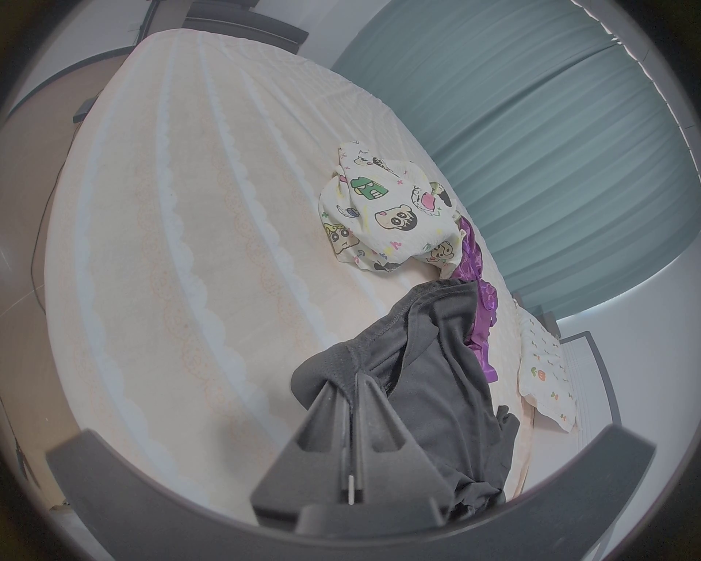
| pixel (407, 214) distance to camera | 8 inches |
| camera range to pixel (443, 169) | 50 inches |
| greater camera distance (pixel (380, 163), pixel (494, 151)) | pixel (494, 151) |
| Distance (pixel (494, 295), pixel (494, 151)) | 52 inches |
